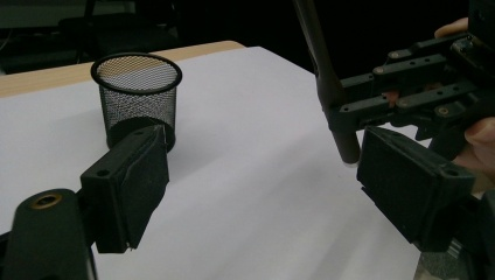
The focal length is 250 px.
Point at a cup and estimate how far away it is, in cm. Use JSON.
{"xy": [138, 97], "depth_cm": 24.4}
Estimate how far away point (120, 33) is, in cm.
107.0
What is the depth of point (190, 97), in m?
0.43
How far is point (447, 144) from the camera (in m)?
0.21
